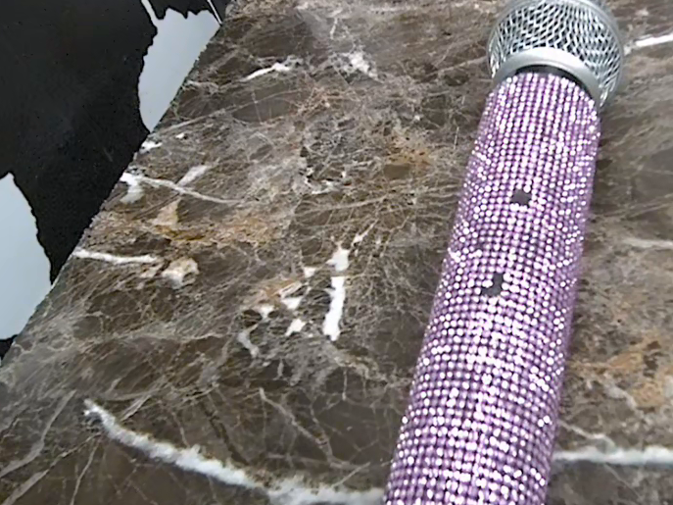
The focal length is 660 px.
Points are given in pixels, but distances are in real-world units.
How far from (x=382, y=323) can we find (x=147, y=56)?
10.89 inches

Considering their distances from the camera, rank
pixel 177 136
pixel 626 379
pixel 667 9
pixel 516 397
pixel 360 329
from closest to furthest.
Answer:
pixel 516 397
pixel 626 379
pixel 360 329
pixel 667 9
pixel 177 136

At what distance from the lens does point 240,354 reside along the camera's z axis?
0.236 meters

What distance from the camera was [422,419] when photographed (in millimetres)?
150

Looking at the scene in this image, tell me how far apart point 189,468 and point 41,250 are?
0.190 m

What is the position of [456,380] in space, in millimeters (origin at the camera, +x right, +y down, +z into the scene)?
(29, 28, 151)

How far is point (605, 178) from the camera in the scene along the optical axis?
22.4 cm

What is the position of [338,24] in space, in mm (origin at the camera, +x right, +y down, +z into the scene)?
(4, -114, 360)

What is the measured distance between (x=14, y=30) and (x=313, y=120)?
0.502 ft

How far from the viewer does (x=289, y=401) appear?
8.46 inches

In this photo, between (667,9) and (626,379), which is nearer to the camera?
(626,379)

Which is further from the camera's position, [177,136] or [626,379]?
[177,136]

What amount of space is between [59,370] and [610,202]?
20.5cm

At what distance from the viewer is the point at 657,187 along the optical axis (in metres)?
0.213

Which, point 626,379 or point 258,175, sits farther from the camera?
point 258,175

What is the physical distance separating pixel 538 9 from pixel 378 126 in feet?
0.300

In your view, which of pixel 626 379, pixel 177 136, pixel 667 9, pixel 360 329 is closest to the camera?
pixel 626 379

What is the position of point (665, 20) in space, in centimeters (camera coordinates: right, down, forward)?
(14.4, -9.6, 26.8)

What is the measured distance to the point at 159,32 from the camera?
0.441 m

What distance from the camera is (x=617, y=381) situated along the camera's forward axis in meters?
0.176

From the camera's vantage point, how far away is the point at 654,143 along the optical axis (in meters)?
0.226

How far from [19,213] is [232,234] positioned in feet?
0.434

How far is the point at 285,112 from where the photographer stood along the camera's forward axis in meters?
0.322
